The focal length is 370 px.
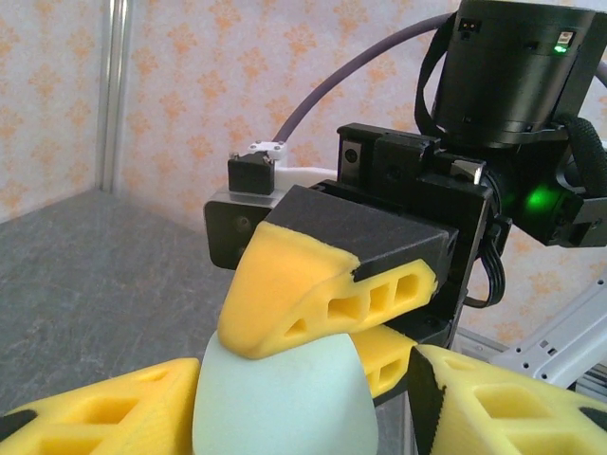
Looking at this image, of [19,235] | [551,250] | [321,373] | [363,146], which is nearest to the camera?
[321,373]

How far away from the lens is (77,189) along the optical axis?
771 millimetres

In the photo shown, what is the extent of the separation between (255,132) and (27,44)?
377 millimetres

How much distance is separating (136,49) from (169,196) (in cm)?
29.7

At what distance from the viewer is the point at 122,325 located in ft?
1.683

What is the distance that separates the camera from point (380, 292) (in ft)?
0.356

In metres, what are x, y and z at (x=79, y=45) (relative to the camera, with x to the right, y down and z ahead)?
(-0.386, -0.322, 0.649)

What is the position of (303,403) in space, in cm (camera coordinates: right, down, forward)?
(0.1, 3.9, 8.3)

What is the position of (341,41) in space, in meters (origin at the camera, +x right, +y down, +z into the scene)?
(0.071, -0.311, 0.617)

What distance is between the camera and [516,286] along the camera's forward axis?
69.5cm

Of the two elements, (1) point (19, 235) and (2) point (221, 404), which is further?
(1) point (19, 235)

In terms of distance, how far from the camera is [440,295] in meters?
0.141

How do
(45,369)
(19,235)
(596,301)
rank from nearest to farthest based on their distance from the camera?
1. (596,301)
2. (45,369)
3. (19,235)

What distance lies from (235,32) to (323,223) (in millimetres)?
655

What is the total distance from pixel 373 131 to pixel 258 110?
0.589m

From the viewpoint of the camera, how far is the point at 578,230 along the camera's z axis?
20.8cm

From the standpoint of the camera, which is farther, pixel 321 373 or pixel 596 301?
pixel 596 301

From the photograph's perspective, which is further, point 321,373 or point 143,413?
point 321,373

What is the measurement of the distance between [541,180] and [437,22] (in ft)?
0.350

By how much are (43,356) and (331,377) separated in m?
0.484

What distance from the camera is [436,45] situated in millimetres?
206

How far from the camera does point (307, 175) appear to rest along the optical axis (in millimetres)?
186

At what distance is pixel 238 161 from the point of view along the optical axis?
0.187 m
